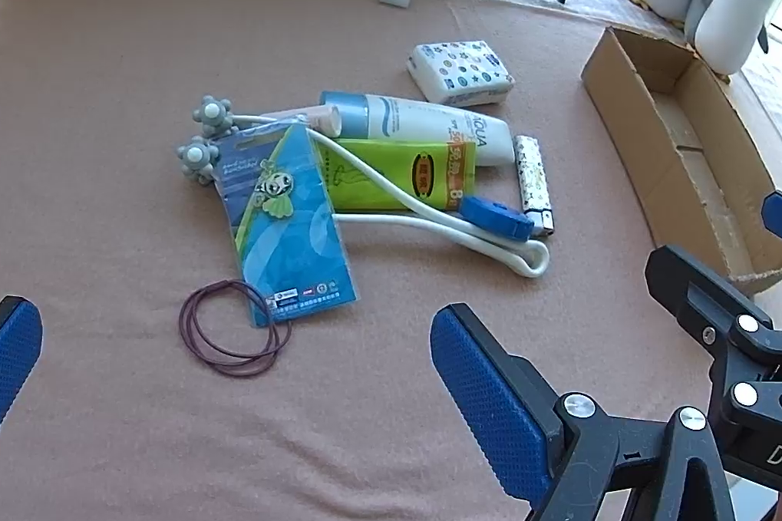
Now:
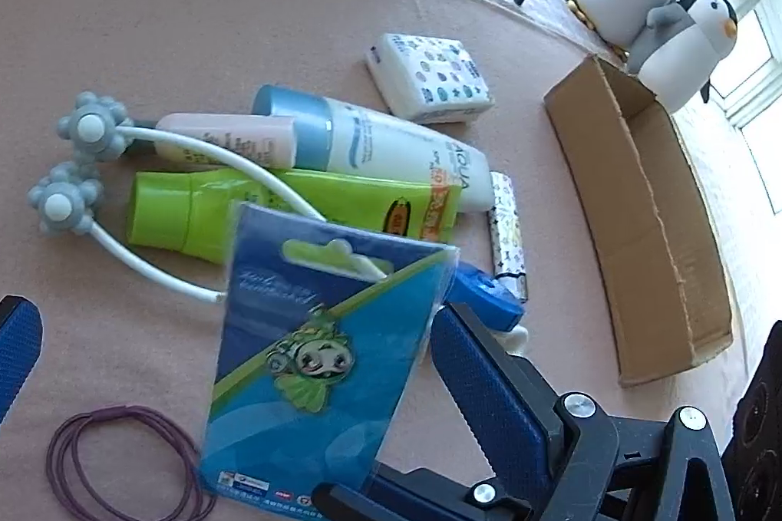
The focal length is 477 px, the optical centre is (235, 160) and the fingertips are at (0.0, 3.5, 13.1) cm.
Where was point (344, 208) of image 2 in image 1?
[379, 160]
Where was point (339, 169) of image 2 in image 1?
[375, 136]
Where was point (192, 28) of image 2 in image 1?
[275, 63]
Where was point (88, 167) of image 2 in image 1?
[211, 139]
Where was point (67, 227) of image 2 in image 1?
[199, 172]
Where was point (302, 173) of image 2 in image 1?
[346, 139]
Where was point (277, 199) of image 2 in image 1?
[332, 153]
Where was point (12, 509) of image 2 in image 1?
[150, 358]
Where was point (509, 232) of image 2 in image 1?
[533, 178]
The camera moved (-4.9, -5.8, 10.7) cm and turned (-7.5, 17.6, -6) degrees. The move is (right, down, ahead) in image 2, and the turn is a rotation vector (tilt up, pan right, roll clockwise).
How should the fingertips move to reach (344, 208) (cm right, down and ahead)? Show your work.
In image 1: (379, 160)
Lens distortion: small
Without the rotation = (379, 160) rotated by (7.5, -17.6, 6) degrees = (231, 105)
Shift in x = 231 - 344 = -113 px
Pixels from centre = 231 - 235 = -4 px
Depth = (focal length · move right - pixels from centre · move ahead) / shift = (477 · (-4.9) - (-4) · 10.7) / (-113) = (-2337.3 - (-42.8)) / (-113) = -2294.5 / (-113) = 20.3 cm
Right of the camera = (x - centre x) · depth / focal length = (344 - 235) · 20.3 / 477 = 4.6 cm
Down from the camera = (y - centre y) · depth / focal length = (208 - 160) · 20.3 / 477 = 2.0 cm
Offset = (right, down, depth) - fingertips = (4.6, 2.0, 20.3) - (0.0, 3.5, 13.1) = (4.6, -1.5, 7.2) cm
Is that point where the fingertips would close? no
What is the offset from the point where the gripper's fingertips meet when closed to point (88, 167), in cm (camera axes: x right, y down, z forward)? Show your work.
In image 1: (211, 139)
Lens distortion: small
Without the rotation = (211, 139) rotated by (7.5, -17.6, 6) degrees = (61, 61)
Shift in y = 61 - 167 = -106 px
Pixels from centre = 61 - 160 = -99 px
Depth = (focal length · move down - pixels from centre · move ahead) / shift = (477 · (-5.8) - (-99) · 10.7) / (-106) = (-2766.6 - (-1059.3)) / (-106) = -1707.3 / (-106) = 16.1 cm
Right of the camera = (x - centre x) · depth / focal length = (88 - 235) · 16.1 / 477 = -5.0 cm
Down from the camera = (y - centre y) · depth / focal length = (167 - 160) · 16.1 / 477 = 0.2 cm
Offset = (right, down, depth) - fingertips = (-5.0, 0.2, 16.1) - (0.0, 3.5, 13.1) = (-5.0, -3.3, 3.0) cm
Is that point where the fingertips would close? no
